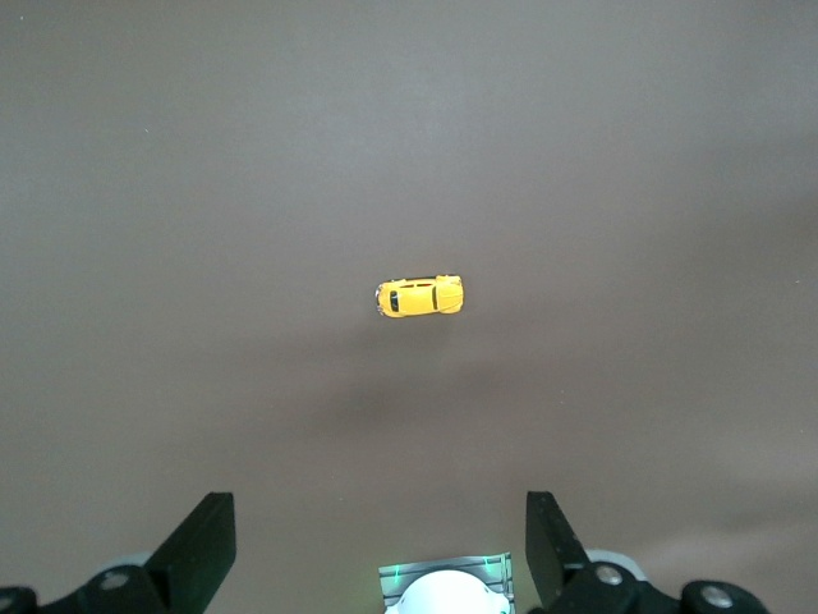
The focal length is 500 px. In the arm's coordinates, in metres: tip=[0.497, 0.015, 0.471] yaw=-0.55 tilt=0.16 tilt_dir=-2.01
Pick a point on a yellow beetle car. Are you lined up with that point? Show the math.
Yellow beetle car: at (416, 294)
Going straight down, the gripper lands at: (397, 268)
Error right in the image ≈ 0.023 m
Error up in the image ≈ -0.027 m
Image right, in the arm's axes = (cos(yaw), sin(yaw)) = (cos(-0.55), sin(-0.55)) = (0.853, -0.523)
Image up, in the arm's axes = (-sin(yaw), cos(yaw)) = (0.523, 0.853)
Move = error right × image right + error up × image up = 0.023 × (0.853, -0.523) + (-0.027) × (0.523, 0.853) = (0.005, -0.035) m
New position = tip + move = (0.497, 0.015) + (0.005, -0.035) = (0.502, -0.020) m
Distance to move = √(0.005² + (-0.035)²) = 0.035 m
Lined up (within 0.02 m)? 0.035 ≥ 0.02, so no
